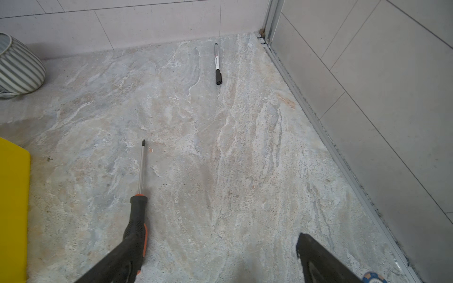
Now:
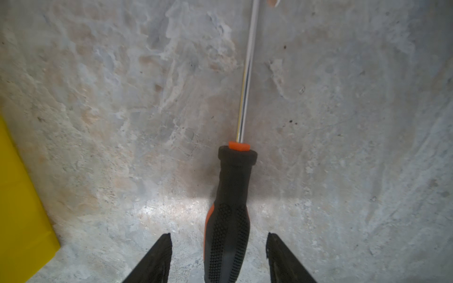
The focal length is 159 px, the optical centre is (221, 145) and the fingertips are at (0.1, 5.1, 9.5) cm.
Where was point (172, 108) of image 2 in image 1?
[113, 191]
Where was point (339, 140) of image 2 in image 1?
[185, 186]
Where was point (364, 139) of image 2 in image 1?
[195, 183]
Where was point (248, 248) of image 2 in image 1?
[152, 255]
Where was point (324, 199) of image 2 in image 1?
[186, 213]
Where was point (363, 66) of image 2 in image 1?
[185, 160]
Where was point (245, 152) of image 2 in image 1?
[141, 196]
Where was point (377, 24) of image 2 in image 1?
[185, 149]
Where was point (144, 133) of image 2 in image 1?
[99, 205]
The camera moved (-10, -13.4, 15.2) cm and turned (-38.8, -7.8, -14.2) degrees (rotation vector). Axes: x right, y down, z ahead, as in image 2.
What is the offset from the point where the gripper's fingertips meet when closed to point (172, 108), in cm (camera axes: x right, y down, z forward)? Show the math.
In image 1: (113, 191)
Lens distortion: small, but non-square pixels can throw off triangulation
Estimated depth: about 11.0 cm
Right of the camera: about -3.4 cm
Down from the camera: about -2.4 cm
Offset = (right, down, depth) - fingertips = (-3.4, -2.4, 11.0) - (0.1, 5.1, 9.5) = (-3.5, -7.5, 1.5) cm
Between the fingers? no
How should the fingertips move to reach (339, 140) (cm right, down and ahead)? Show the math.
In image 1: (185, 186)
Lens distortion: small
Without the rotation = (185, 186) rotated by (38.8, 7.8, 14.2) degrees = (211, 66)
Shift in x = 211 - 339 = -128 px
Pixels from centre = 211 - 221 = -10 px
Depth = (focal length * move right - pixels from centre * move ahead) / shift = (159 * (-10) - (-10) * 15.2) / (-128) = (-1590 - (-152)) / (-128) = -1438 / (-128) = 11.2 cm
Right of the camera = (x - centre x) * depth / focal length = (339 - 221) * 11.2 / 159 = 8.3 cm
Down from the camera = (y - centre y) * depth / focal length = (140 - 145) * 11.2 / 159 = -0.4 cm
Offset = (right, down, depth) - fingertips = (8.3, -0.4, 11.2) - (0.1, 5.1, 9.5) = (8.2, -5.5, 1.7) cm
Between the fingers? no
